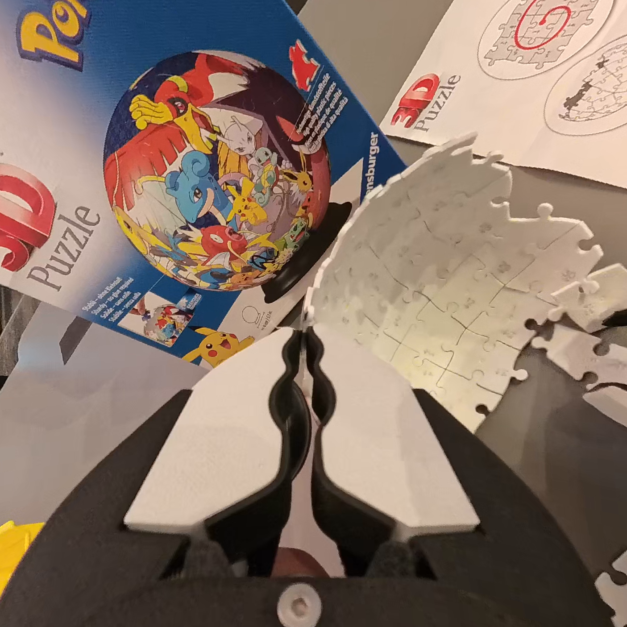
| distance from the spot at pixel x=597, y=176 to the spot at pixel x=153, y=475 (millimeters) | 230 |
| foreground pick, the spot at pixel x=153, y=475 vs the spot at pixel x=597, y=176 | spot at pixel x=153, y=475 |
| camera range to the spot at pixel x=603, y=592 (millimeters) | 136 |
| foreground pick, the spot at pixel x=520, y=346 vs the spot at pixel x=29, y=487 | spot at pixel x=520, y=346 |
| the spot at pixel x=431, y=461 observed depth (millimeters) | 72 |
